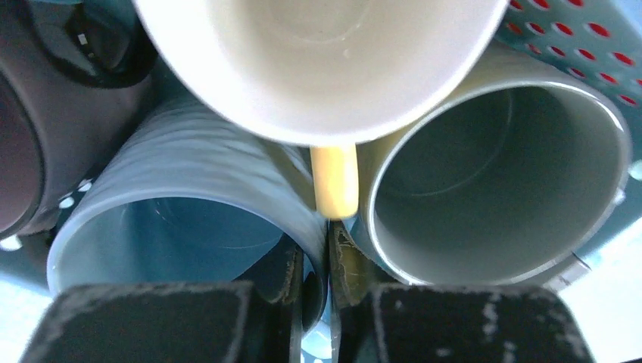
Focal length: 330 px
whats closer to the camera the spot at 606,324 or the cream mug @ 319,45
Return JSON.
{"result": "cream mug @ 319,45"}
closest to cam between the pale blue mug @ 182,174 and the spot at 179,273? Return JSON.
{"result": "pale blue mug @ 182,174"}
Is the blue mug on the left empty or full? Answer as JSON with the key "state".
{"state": "empty"}
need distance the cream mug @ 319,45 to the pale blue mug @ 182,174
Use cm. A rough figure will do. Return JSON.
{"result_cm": 10}
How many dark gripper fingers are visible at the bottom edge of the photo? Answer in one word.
Two
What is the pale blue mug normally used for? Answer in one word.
Drinking
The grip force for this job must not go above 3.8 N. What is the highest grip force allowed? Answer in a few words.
3.8 N at most
